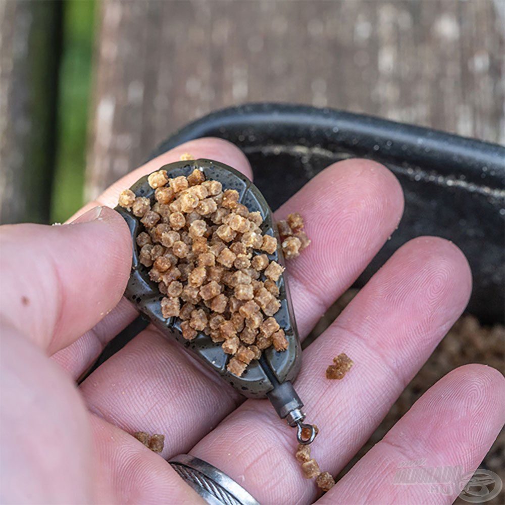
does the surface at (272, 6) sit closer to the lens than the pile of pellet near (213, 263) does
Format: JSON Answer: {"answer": false}
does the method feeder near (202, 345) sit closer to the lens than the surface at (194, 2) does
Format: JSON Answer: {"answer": true}
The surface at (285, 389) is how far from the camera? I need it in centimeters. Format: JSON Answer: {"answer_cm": 21.5}
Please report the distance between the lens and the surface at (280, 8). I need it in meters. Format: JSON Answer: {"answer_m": 0.310}
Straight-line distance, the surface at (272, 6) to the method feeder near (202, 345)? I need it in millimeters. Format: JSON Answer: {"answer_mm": 137}
